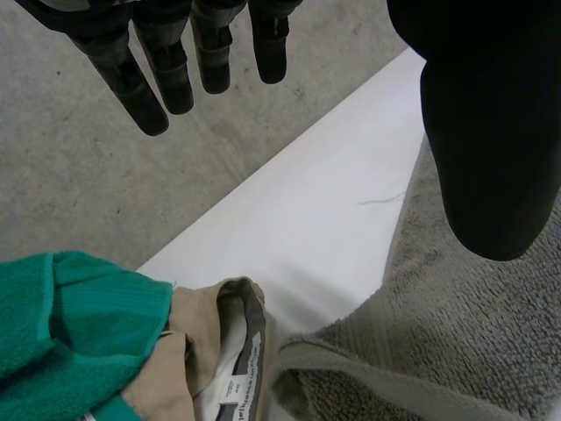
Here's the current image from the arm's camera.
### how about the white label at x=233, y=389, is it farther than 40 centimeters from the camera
no

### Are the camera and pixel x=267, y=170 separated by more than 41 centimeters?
yes

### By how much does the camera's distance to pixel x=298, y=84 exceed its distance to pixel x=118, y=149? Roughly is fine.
14 centimeters

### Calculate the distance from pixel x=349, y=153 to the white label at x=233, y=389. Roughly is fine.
35 centimeters

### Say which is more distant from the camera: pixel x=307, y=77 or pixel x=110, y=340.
pixel x=307, y=77

